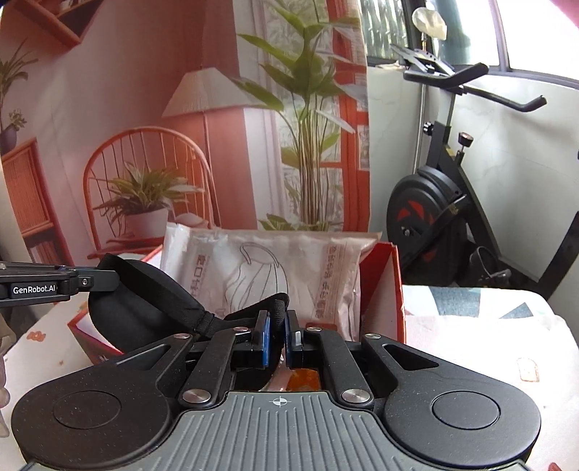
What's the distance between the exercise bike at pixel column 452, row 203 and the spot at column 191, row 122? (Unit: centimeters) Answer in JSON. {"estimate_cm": 84.9}
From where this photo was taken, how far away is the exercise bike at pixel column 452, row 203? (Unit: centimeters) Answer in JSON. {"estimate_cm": 75.3}
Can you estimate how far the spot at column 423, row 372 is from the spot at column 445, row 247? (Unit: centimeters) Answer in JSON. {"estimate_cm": 96.2}
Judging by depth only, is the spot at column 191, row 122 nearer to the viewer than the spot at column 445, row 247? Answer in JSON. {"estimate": true}
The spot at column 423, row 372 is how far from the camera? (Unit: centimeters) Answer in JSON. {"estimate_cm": 6.2}
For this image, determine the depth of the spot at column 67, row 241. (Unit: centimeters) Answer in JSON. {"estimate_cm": 70.5}
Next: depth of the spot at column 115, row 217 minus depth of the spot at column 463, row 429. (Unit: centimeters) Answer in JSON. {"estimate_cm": 69.0}
